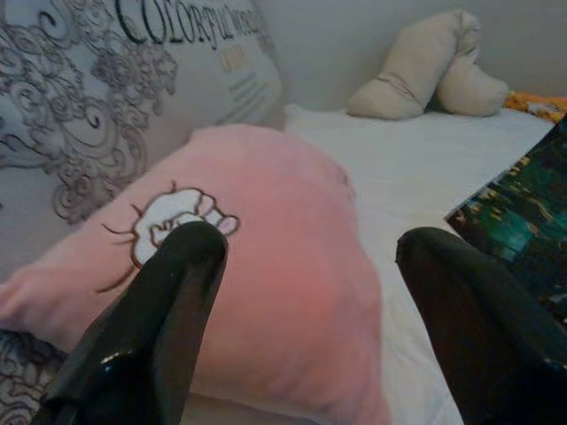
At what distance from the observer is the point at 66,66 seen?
0.31 m

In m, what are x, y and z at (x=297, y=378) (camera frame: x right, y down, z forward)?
(0.007, 0.108, 0.235)

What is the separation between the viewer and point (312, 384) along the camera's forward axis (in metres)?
0.24

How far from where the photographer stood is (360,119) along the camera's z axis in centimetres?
108.8

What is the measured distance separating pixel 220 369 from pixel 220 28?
1.990 feet

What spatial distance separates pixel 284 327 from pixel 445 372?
0.16 m

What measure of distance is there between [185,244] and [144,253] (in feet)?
0.57

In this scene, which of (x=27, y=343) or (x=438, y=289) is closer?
(x=438, y=289)

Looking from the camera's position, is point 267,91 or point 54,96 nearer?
point 54,96

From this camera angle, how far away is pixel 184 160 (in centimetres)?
33.9

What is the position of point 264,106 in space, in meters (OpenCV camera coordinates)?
(-0.053, -0.249, 0.840)

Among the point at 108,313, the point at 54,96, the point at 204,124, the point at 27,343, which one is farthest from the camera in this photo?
the point at 204,124

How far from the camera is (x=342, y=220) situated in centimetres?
34.4

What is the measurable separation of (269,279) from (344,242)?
0.310ft

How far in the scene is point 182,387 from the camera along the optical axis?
7.7 cm

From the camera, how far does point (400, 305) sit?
1.217 feet

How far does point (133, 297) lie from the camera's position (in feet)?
0.21

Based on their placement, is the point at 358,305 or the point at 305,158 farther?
the point at 305,158

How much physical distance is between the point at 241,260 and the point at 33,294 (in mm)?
129

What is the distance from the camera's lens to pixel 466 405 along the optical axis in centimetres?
7.4

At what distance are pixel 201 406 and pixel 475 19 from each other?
123.1cm

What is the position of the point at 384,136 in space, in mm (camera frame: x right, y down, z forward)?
(246, -195, 916)

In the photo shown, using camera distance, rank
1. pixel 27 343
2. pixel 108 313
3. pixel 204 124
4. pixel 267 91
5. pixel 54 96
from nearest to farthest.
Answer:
1. pixel 108 313
2. pixel 27 343
3. pixel 54 96
4. pixel 204 124
5. pixel 267 91
